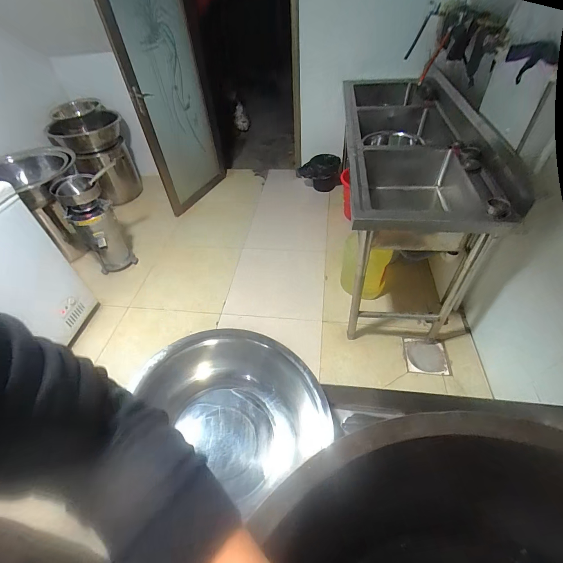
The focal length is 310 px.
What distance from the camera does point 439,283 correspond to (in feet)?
5.533

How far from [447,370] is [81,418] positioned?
1653mm

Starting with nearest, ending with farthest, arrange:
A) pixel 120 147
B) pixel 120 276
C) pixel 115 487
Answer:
pixel 115 487, pixel 120 276, pixel 120 147

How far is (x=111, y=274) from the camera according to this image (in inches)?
85.04

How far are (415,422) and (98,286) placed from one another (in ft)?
7.114

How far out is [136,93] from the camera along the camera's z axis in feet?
6.514

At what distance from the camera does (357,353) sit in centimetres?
165.1

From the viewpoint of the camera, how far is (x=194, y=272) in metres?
2.170

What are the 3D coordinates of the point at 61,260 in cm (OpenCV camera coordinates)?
(-112.9, -10.6, 158.5)

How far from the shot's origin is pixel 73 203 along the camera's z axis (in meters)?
1.695

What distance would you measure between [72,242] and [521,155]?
8.718 ft

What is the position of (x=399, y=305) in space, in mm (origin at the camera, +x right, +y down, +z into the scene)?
(702, 139, 1833)

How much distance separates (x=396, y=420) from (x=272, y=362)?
10.79 inches

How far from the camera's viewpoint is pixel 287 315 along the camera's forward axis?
1.856m

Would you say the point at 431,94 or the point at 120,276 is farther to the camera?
the point at 120,276

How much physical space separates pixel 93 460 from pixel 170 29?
7.806 ft

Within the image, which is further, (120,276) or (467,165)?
(120,276)

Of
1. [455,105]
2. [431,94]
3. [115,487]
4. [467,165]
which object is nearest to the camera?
[115,487]

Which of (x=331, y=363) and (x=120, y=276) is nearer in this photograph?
(x=331, y=363)

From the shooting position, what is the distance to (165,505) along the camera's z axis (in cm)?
25.5

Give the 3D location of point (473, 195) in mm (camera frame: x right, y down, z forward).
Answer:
(839, -375, 1354)

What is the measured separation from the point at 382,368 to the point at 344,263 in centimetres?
65.9

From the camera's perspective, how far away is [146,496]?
25.3 centimetres
